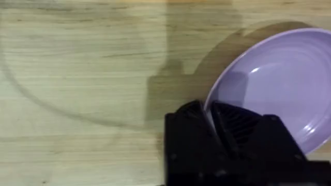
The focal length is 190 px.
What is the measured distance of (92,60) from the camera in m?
0.182

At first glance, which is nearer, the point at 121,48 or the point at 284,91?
the point at 121,48

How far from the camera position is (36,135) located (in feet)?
0.686

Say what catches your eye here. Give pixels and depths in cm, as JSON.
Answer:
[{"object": "plate", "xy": [280, 88], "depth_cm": 20.3}]

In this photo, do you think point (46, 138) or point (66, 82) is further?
point (46, 138)

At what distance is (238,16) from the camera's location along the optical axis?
179 mm

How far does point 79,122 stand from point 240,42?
19.0 centimetres

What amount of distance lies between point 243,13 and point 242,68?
0.053 meters

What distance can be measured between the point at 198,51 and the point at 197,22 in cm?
2.7

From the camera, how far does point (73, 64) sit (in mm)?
182

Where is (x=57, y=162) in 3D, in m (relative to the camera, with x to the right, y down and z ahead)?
(-0.129, 0.082, 0.227)

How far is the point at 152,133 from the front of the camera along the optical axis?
224mm

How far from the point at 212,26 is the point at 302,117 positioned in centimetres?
14.8

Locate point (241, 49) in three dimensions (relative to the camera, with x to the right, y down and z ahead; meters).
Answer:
(0.079, -0.047, 0.192)

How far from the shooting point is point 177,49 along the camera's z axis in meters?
0.186

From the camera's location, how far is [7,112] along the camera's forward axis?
0.639 ft

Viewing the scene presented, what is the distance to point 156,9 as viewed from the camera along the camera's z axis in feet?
0.555

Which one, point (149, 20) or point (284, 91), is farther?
point (284, 91)
